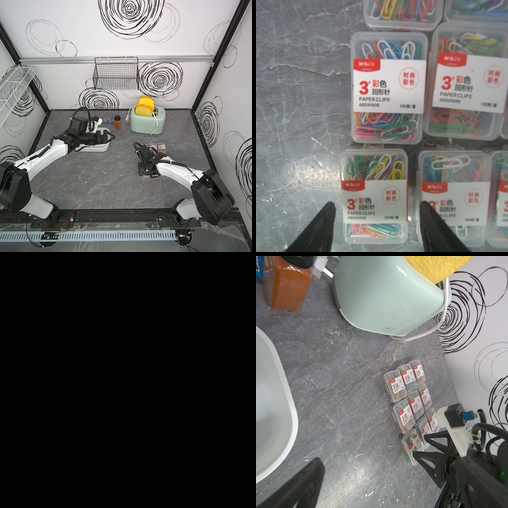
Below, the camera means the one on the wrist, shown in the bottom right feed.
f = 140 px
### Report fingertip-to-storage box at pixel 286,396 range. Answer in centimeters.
about 13.9 centimetres

